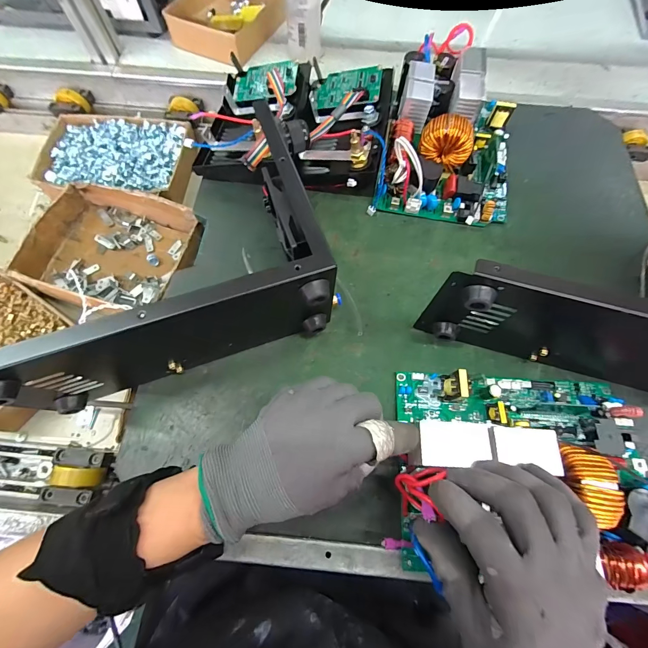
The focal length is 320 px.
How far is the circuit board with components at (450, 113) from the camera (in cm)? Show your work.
Endpoints: (459, 23), (459, 223)
True size ≈ 26.0 cm
Apparent size = 223 - 23 = 200 px
Distance from the camera = focal length × true size / apparent size = 320 × 26.0 / 200 = 41.6 cm
